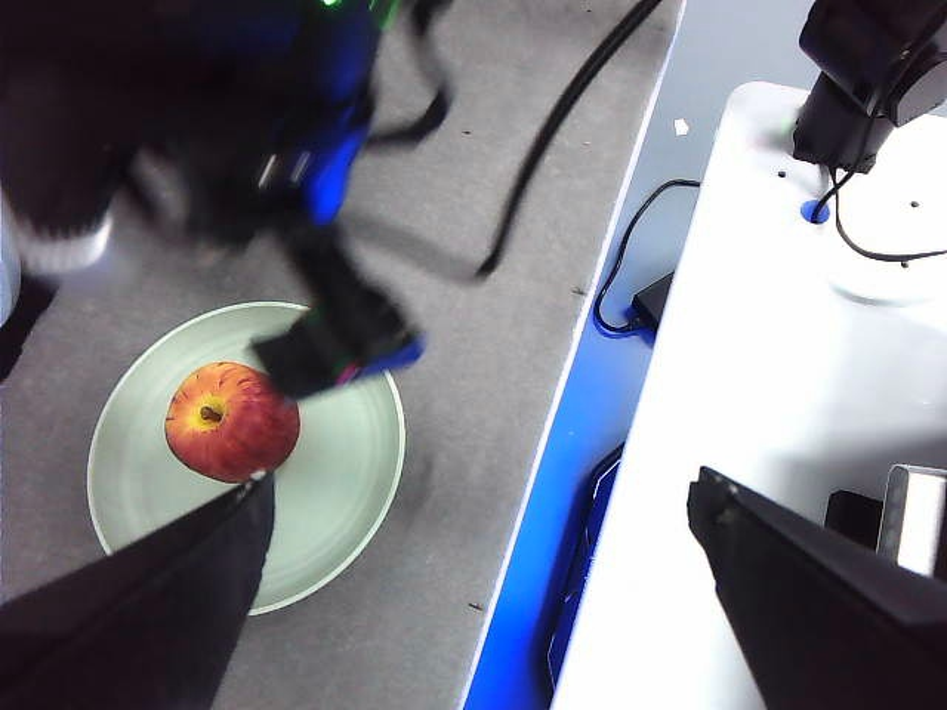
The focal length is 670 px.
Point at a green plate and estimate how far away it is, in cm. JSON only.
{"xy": [336, 481], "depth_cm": 43.2}
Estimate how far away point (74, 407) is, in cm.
46.7
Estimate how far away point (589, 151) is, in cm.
51.6
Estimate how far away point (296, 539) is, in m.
0.42
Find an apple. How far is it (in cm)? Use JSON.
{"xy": [231, 428], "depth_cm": 37.1}
